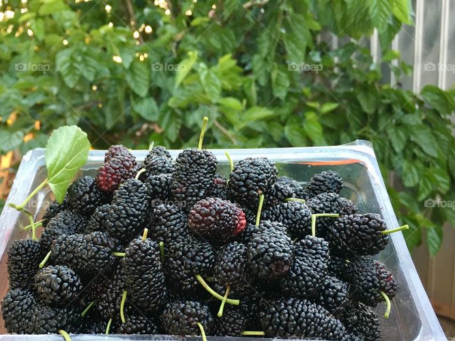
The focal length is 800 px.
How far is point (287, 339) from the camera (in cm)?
29.4
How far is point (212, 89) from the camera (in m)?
0.444
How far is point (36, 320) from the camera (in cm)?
30.9
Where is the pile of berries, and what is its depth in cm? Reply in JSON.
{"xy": [200, 262], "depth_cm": 31.0}
